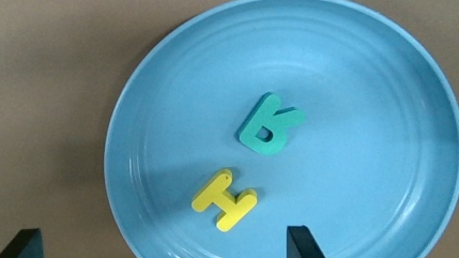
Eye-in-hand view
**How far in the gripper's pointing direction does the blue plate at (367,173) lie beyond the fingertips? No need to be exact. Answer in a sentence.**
Counting only the direction the gripper points, the blue plate at (367,173) is ahead of the jaw tips by 8 centimeters.

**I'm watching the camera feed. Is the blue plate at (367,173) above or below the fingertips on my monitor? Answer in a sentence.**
In the image, the blue plate at (367,173) is above the fingertips.

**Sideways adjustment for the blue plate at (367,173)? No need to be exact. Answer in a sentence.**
I need to move sideways to line up with the blue plate at (367,173), and the move is 12 centimeters right.

